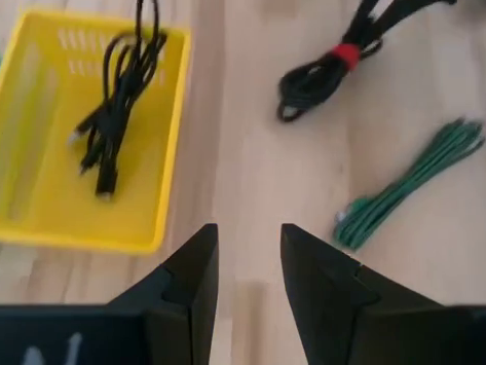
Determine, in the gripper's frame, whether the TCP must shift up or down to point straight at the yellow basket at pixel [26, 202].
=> down
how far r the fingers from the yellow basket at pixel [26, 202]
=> 18.8 cm
